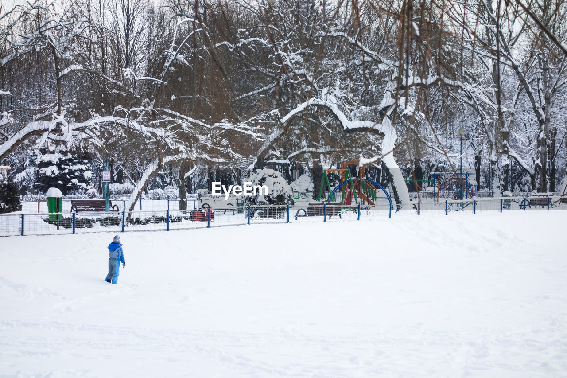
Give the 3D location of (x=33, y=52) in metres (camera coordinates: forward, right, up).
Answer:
(12.32, -6.19, 3.38)

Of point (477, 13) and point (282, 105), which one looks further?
point (282, 105)

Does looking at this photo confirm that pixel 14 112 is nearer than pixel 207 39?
No

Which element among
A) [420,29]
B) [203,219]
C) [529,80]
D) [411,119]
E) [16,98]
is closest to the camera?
[411,119]

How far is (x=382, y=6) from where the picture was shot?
153 cm

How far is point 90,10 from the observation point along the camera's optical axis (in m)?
11.3

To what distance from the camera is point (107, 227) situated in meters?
18.8

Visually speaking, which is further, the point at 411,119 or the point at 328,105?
the point at 328,105

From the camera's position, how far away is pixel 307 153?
30.4 metres

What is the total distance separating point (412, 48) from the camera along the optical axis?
1.67 m

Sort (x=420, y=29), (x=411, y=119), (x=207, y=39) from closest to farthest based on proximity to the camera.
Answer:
(x=411, y=119) → (x=420, y=29) → (x=207, y=39)

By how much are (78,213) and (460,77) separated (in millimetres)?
19425

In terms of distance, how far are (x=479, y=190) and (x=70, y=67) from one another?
143 feet

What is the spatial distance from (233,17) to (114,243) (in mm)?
10084

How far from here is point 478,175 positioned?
150 ft

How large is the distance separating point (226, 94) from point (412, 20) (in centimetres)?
180

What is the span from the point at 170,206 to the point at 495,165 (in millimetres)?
29763

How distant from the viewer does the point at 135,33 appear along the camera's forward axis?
15.0 metres

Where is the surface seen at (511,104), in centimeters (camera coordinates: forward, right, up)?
(3681, 1689, 627)

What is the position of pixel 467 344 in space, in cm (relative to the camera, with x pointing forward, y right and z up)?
(855, 318, -268)

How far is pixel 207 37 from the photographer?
2.04 meters

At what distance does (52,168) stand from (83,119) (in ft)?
96.7

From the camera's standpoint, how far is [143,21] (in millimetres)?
14578
